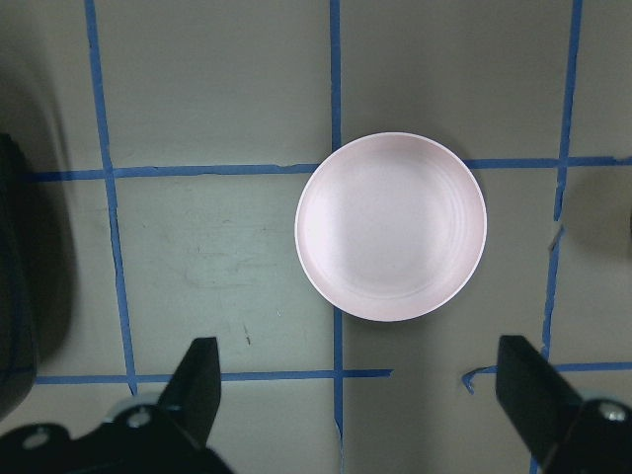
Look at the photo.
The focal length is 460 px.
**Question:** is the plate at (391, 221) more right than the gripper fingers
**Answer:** yes

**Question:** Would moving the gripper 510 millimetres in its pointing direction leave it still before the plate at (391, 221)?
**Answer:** no

